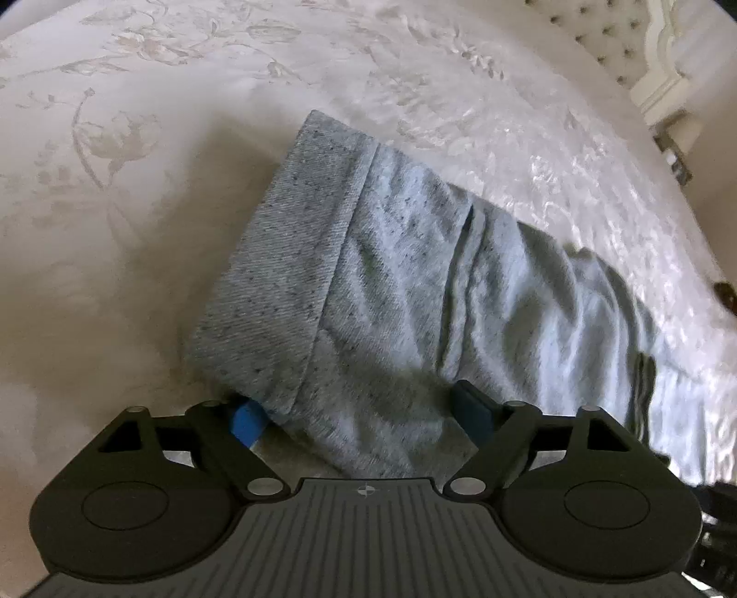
(1) Roughly how far is pixel column 88, row 301 from pixel column 128, row 163 in the actual scene?
A: 13.4 cm
B: 8.2 cm
C: 22.0 cm
Solution: B
(2) Roughly how far is pixel column 157, row 461 from pixel column 644, row 376 in the actual scene?
A: 52.7 cm
B: 16.9 cm
C: 24.7 cm
D: 36.1 cm
Solution: D
(3) Roughly how far is pixel column 245, row 454 from pixel column 394, row 543 in the actual scene?
A: 2.7 cm
B: 4.1 cm
C: 1.7 cm
Solution: B
(4) How far from the camera would you say pixel column 443, row 376 is?
A: 15.0 cm
B: 5.9 cm
C: 9.4 cm
D: 23.9 cm
Solution: A
(5) How far back from the lens is pixel column 394, row 543?
A: 4.7 cm
B: 3.0 cm
Solution: A
(6) What depth does the camera see pixel column 128, row 163 at?
A: 23.5 cm
B: 14.1 cm
Solution: B
(7) Ranking pixel column 644, row 376 and pixel column 245, row 454 by distance from the camera, which comes out farther?
A: pixel column 245, row 454
B: pixel column 644, row 376
Solution: B
(8) Please determine whether pixel column 157, row 461 is closer to the camera than pixel column 88, row 301.
A: Yes
B: No
Solution: A
